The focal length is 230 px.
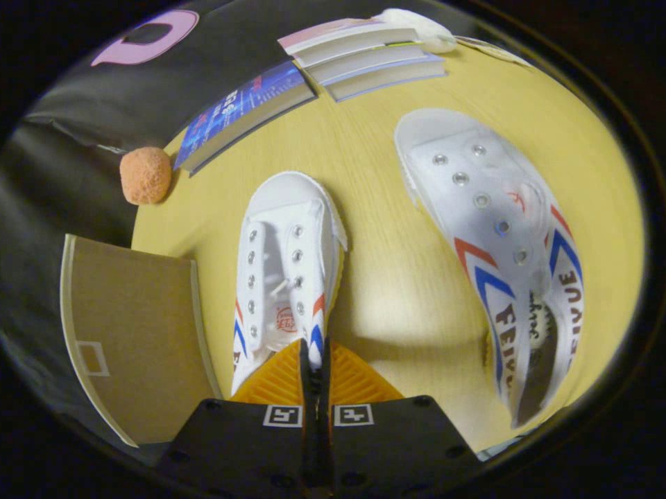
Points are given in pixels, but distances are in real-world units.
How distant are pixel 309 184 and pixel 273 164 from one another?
110 mm

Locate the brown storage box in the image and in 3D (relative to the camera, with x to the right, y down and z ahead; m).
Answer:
(139,333), at (-0.193, 0.095, 0.151)

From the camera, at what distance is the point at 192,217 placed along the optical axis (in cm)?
28.6

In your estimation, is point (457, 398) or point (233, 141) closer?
point (457, 398)

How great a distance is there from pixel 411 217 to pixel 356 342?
0.117m

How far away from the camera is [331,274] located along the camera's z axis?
0.456 ft

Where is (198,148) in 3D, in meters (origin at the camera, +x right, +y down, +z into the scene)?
(-0.199, -0.180, 0.270)

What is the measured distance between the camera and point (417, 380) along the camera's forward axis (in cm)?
13.3

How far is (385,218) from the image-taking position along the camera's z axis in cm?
17.4

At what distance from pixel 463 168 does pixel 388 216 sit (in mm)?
78

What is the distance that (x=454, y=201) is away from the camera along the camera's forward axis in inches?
4.18

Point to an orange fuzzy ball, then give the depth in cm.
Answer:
(146,174), 29.0 cm

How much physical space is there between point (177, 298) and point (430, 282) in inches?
10.25

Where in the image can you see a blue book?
(243, 114)

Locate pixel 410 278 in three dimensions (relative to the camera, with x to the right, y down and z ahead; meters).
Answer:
(0.056, 0.023, 0.156)

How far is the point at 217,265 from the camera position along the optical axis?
0.239m

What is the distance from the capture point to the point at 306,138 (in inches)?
9.07

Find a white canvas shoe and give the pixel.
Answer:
(284,263)

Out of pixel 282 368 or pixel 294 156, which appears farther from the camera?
pixel 294 156

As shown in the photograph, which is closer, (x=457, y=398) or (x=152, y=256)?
(x=457, y=398)

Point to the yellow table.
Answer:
[382,277]

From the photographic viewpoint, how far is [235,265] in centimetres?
22.6
